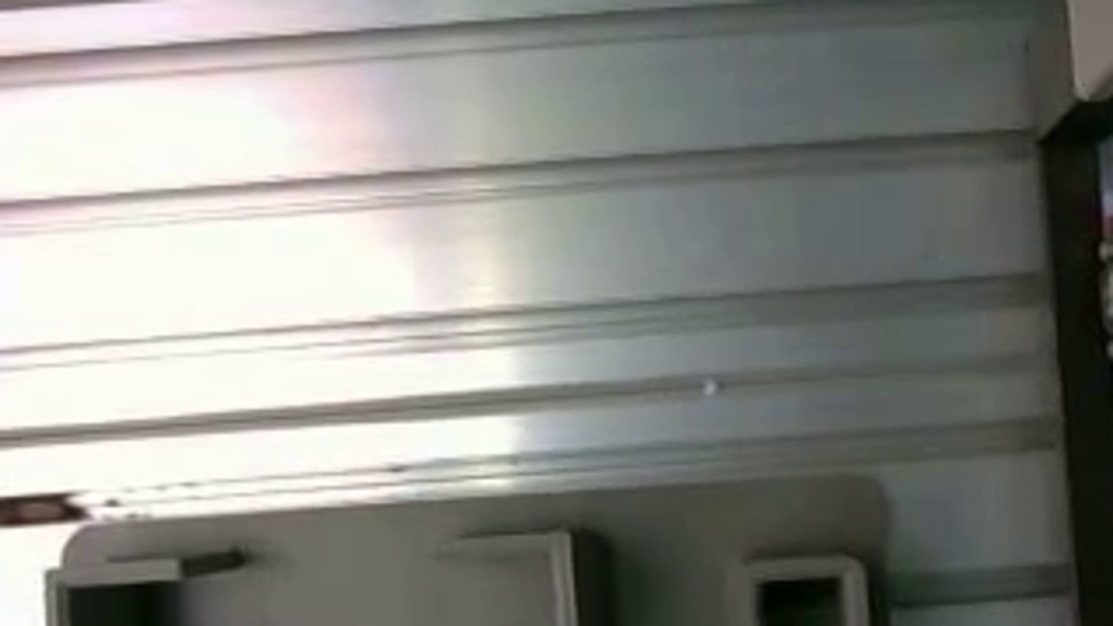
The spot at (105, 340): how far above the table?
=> 0.0 cm
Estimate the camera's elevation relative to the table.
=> 37.3 cm
